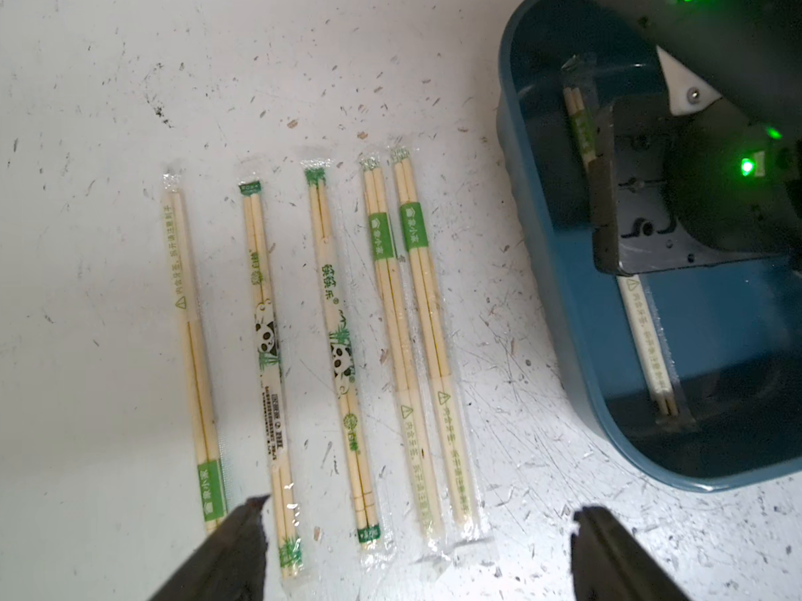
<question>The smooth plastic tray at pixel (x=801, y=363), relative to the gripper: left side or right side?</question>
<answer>Right.</answer>
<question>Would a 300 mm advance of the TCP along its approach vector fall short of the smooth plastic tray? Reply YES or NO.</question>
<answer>NO.</answer>
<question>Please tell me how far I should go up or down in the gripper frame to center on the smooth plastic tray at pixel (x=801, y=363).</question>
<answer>68 mm down.</answer>
